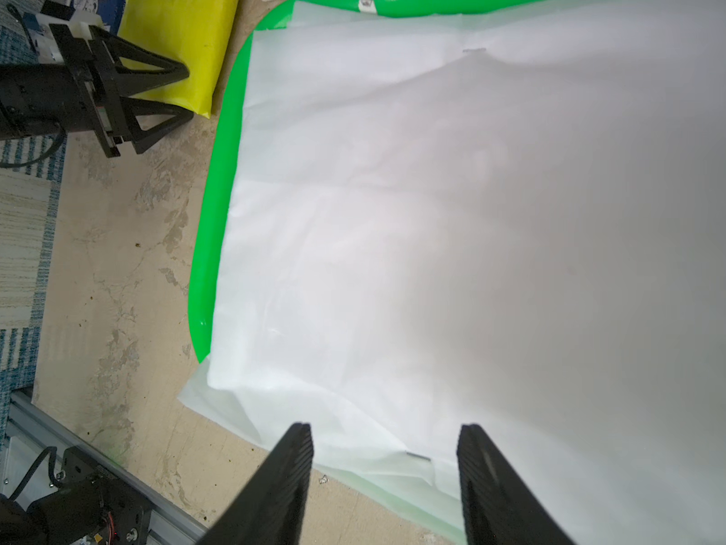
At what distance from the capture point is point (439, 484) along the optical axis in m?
0.143

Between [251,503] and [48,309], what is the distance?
0.722 m

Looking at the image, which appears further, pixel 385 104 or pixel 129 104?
pixel 129 104

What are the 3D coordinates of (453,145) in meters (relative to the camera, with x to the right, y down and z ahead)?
(0.041, -0.054, 0.136)

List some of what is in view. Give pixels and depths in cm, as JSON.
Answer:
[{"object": "white folded raincoat", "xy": [473, 236], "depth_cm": 13.2}, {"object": "yellow folded raincoat", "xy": [180, 47], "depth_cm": 37.4}, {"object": "green basket", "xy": [218, 189], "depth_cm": 22.6}]

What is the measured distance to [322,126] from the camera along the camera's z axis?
0.169 metres

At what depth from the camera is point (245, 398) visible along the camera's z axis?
0.191m

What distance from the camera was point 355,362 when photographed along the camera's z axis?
5.98 inches

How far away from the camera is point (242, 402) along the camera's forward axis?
192 mm

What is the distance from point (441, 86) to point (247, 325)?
0.161 meters

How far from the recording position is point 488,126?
5.16 inches

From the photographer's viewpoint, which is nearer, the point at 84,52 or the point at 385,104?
the point at 385,104

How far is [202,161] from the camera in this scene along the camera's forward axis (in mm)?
403

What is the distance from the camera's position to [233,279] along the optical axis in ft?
0.645

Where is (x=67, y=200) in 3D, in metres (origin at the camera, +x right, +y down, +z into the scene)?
(-0.500, -0.114, 0.557)

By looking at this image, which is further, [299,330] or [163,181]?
[163,181]

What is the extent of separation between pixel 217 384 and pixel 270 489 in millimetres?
152

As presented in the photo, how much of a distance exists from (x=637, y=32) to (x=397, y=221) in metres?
0.115
